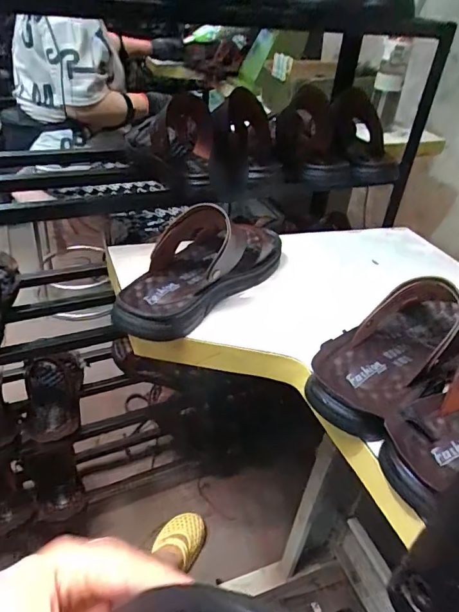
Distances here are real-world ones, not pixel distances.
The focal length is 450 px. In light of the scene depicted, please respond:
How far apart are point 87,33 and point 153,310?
958mm

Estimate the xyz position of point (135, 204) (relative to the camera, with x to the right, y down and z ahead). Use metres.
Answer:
(-0.137, -0.148, 0.655)

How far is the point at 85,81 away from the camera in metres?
1.17

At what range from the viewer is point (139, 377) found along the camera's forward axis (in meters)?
0.94

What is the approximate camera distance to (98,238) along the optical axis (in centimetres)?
157.3

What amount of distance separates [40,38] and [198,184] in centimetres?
89.7

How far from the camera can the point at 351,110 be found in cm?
75.6

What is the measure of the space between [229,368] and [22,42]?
1096mm

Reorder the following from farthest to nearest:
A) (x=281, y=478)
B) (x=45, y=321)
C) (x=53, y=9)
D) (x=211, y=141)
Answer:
1. (x=281, y=478)
2. (x=45, y=321)
3. (x=211, y=141)
4. (x=53, y=9)

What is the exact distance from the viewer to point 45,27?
43.72 inches

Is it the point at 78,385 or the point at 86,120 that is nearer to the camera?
the point at 78,385

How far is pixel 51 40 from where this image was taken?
3.823 feet

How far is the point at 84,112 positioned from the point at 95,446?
2.833 ft

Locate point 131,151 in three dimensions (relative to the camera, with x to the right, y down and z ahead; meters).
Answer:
(-0.160, -0.252, 0.730)

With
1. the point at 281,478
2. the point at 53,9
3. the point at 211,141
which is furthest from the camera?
the point at 281,478

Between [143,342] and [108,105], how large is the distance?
0.93 metres

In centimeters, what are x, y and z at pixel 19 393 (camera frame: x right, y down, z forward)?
(-42.6, 17.7, 90.8)

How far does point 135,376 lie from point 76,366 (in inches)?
4.80

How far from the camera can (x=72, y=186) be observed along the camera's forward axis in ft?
2.25

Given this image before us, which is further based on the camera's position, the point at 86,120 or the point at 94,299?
the point at 86,120

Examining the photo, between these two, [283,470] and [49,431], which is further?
[283,470]

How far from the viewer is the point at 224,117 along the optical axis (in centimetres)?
71.3

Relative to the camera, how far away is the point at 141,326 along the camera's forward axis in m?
0.46
